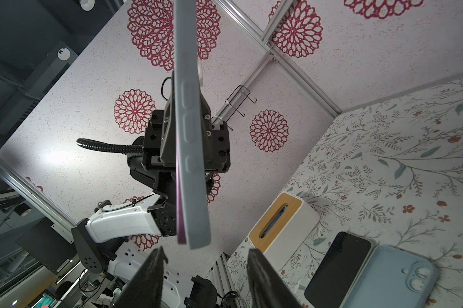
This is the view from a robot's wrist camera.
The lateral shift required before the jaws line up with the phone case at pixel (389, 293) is 27 centimeters right.
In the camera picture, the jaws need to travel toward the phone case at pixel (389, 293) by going down.
